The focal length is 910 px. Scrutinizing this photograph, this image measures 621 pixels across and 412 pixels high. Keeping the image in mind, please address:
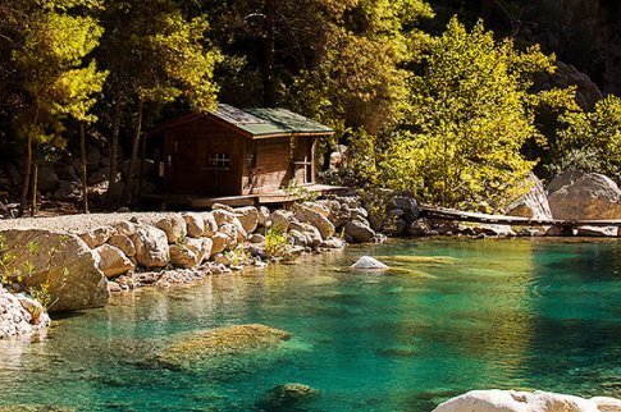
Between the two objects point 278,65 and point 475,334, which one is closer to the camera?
point 475,334

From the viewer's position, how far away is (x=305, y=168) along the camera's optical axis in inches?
1022

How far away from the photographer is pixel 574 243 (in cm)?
2342

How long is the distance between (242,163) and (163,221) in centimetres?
498

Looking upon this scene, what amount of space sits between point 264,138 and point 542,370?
13.2 meters

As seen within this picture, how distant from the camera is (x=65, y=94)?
17.7m

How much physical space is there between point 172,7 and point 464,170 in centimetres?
984

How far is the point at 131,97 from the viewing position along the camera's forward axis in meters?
22.4

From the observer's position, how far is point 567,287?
17.0 meters

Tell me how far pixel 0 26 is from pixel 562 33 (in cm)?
2861

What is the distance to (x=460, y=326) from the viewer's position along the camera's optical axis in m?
13.4

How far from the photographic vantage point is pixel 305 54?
2825 cm

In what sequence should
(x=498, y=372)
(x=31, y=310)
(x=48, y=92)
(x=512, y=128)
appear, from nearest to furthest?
1. (x=498, y=372)
2. (x=31, y=310)
3. (x=48, y=92)
4. (x=512, y=128)

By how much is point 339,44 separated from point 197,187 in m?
7.03

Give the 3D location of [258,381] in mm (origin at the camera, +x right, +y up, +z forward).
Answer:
(-610, -1934, 10402)

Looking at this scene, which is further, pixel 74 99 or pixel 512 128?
pixel 512 128

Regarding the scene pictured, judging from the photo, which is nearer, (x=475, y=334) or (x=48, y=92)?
(x=475, y=334)

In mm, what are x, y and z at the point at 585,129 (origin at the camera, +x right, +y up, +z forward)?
(9192, 2652, 31542)

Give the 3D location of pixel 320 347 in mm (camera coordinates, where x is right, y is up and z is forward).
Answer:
(101, -1785, 12019)

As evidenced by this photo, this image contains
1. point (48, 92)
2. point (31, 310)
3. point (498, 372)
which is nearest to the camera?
point (498, 372)

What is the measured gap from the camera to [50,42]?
1721 centimetres

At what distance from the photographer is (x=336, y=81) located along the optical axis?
27.0 metres

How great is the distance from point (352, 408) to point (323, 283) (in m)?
7.29
